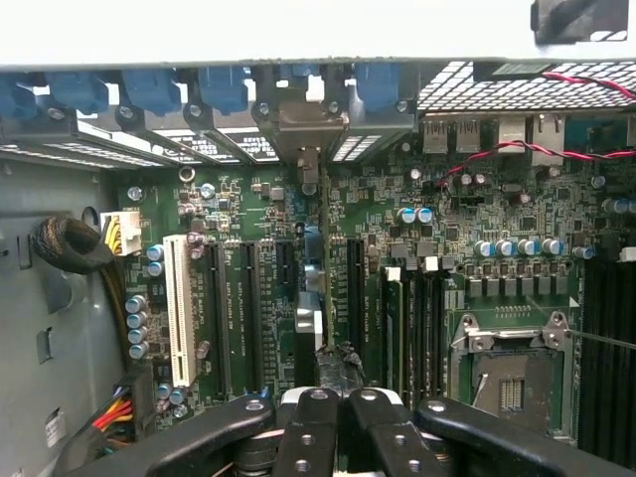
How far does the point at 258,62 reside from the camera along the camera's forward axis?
0.249 feet

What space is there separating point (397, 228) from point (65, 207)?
174 millimetres

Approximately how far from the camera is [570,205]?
0.230m

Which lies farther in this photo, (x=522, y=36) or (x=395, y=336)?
(x=395, y=336)

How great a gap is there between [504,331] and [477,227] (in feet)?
0.215

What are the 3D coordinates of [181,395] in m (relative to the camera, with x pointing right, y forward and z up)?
(-0.080, 0.230, -0.090)

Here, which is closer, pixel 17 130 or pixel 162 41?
pixel 162 41

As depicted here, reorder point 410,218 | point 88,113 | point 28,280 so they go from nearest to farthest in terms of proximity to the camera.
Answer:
point 88,113, point 28,280, point 410,218

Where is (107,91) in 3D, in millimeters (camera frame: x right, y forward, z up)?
(-60, 110, 43)

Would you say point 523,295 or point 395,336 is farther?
point 523,295

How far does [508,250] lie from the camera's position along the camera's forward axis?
224 millimetres

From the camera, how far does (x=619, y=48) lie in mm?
77

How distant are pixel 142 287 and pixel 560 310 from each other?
0.827 feet

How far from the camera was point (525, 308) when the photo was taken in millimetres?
235

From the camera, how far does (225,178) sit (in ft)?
0.736

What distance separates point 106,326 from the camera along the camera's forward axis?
220 millimetres

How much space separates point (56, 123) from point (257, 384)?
0.565 ft

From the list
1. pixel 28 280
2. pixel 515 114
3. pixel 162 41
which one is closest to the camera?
pixel 162 41

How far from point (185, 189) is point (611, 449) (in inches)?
12.10

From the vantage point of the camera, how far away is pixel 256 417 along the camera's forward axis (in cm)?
9.5

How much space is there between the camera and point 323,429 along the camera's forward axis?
3.52 inches

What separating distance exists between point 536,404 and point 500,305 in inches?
2.68

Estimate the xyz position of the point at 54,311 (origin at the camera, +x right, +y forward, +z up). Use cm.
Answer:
(-12.0, 17.7, -3.1)
